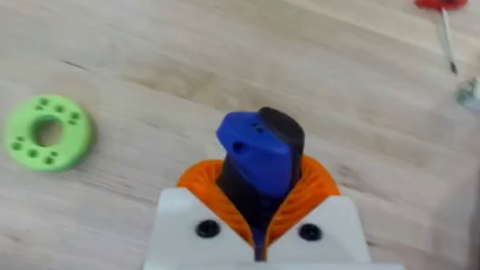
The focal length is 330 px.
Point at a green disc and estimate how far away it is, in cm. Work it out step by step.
Position in the image: (47, 107)
Edge pixels: (20, 162), (77, 104)
Size in pixels = sqrt((77 - 20)**2 + (162 - 104)**2) = 81 px
Actual size ~ 8.6 cm
Depth = focal length * actual size / size in pixels = 330 * 8.6 / 81 = 35.0 cm
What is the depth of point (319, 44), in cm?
46.6
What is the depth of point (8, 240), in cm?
35.9
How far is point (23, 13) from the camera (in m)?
0.42
